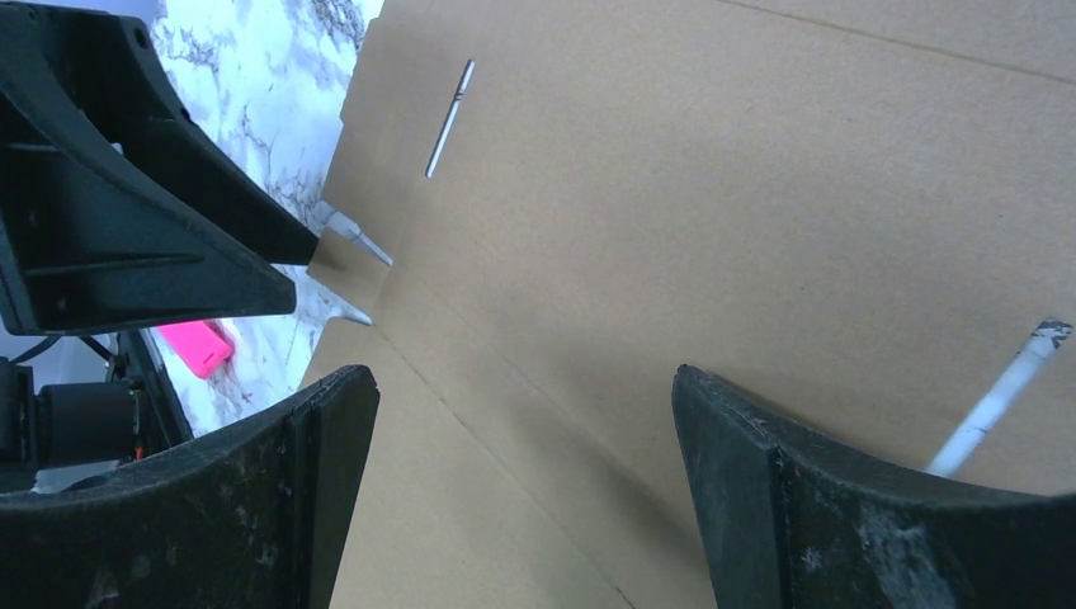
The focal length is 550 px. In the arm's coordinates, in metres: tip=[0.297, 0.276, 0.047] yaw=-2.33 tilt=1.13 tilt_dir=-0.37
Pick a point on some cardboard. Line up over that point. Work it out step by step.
Cardboard: at (749, 193)
Going straight down, the gripper lands at: (590, 376)
Offset right in the image: about 0.053 m
Offset up in the image: about 0.047 m
Image right, in the arm's axes = (cos(yaw), sin(yaw)) = (cos(-2.33), sin(-2.33)) = (-0.688, -0.725)
Image up, in the arm's axes = (-sin(yaw), cos(yaw)) = (0.725, -0.688)
Move = offset right * image right + offset up * image up = 0.053 * (-0.688, -0.725) + 0.047 * (0.725, -0.688) = (-0.002, -0.071) m
New position = tip + move = (0.297, 0.276) + (-0.002, -0.071) = (0.295, 0.205) m
Length of the move = sqrt((-0.002)^2 + (-0.071)^2) = 0.071 m
Lined up already (within 0.02 m)? 0.071 >= 0.02, so no
